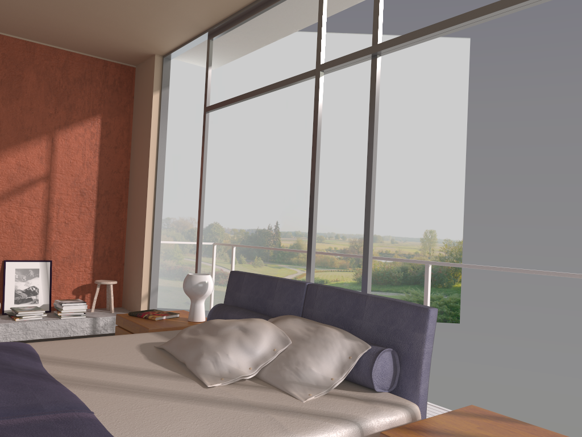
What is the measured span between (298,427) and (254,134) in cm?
2144

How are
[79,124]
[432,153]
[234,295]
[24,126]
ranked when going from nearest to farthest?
[234,295] < [24,126] < [79,124] < [432,153]

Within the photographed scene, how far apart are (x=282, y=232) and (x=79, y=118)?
17.0 m

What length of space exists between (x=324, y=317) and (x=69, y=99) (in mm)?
4352

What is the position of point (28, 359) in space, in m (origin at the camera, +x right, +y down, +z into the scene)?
(-1.24, 0.66, 2.37)

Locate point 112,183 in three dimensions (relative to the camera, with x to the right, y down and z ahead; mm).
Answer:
(-2092, -409, 5900)

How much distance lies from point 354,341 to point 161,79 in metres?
4.35

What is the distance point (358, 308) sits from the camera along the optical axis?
2.52 meters

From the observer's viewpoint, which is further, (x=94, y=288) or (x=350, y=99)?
(x=350, y=99)

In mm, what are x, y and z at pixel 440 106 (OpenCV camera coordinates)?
(6650, -4978, 22466)

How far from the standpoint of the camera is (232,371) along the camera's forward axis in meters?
2.24

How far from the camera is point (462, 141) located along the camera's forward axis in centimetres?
2240

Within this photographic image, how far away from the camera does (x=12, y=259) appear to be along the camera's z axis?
5264mm

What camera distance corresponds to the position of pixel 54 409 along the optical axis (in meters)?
1.73

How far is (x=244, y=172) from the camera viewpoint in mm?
22591

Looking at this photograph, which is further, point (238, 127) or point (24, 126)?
point (238, 127)

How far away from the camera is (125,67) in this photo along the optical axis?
19.7 ft

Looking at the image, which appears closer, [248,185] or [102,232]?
[102,232]

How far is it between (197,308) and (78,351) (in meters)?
1.11

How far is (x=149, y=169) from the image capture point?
558cm

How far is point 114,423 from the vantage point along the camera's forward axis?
1687 mm

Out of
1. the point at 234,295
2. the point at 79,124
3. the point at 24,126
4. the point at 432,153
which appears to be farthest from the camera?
the point at 432,153

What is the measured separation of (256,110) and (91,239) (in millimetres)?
17659
